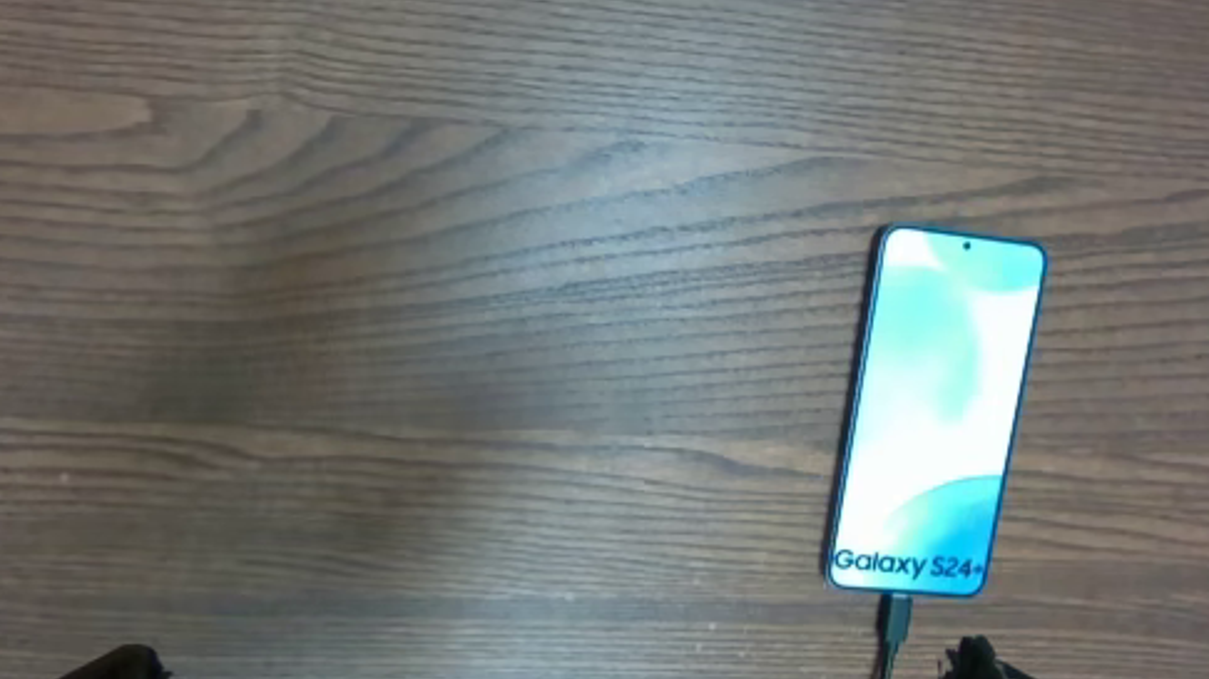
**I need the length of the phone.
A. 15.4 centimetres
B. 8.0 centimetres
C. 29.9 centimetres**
A

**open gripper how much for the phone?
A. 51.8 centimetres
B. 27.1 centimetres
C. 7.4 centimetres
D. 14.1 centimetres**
C

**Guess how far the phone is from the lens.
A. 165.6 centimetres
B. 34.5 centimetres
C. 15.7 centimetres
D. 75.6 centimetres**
B

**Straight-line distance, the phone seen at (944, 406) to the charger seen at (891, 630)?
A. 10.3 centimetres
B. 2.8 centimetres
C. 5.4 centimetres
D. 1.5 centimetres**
A

